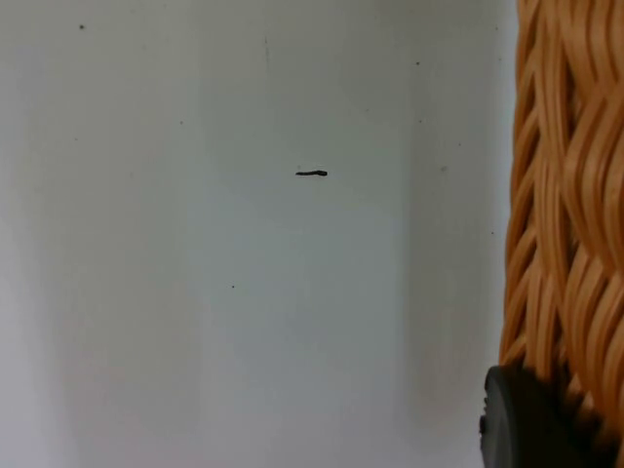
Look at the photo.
The distance of pixel (331, 49) from the white table at (245, 245) is about eight centimetres.
Looking through the camera, the white table at (245, 245) is about twenty-four centimetres away.
Pixel (434, 153) is at a depth of twenty-seven centimetres.
Looking through the camera, pixel (449, 112) is about twenty-seven centimetres away.
Pixel (327, 193) appears at a camera distance of twenty-five centimetres.
